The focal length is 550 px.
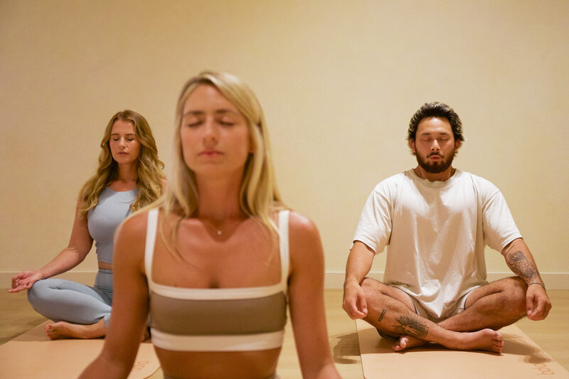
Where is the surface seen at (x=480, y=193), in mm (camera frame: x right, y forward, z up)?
(928, 2602, -17)

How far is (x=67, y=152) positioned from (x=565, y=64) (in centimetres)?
375

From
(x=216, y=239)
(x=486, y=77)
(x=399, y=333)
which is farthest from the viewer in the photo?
(x=486, y=77)

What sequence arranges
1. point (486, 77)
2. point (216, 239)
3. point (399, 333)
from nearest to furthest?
point (216, 239), point (399, 333), point (486, 77)

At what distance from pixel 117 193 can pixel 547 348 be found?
2.20 meters

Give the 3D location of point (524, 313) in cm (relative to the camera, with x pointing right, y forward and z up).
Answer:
(103, 236, -53)

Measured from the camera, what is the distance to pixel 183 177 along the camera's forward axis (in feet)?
3.55

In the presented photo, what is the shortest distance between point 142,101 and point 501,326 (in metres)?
2.96

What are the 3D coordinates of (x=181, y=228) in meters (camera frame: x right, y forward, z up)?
(-0.20, 1.05, -0.07)

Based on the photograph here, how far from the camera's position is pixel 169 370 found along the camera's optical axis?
102 cm

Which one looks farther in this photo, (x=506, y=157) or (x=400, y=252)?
(x=506, y=157)

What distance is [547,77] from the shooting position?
157 inches

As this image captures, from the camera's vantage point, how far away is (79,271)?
419cm

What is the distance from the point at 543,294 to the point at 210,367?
1722 mm

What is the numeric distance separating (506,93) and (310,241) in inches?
135

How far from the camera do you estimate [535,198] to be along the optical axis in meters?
4.00

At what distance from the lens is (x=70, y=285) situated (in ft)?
8.96

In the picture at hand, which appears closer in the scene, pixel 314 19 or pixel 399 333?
pixel 399 333

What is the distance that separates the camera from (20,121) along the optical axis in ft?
13.8

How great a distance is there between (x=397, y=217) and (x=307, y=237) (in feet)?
5.42

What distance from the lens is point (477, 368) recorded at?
7.11 ft

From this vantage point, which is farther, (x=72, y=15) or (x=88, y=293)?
(x=72, y=15)

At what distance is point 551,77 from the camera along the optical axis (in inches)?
157
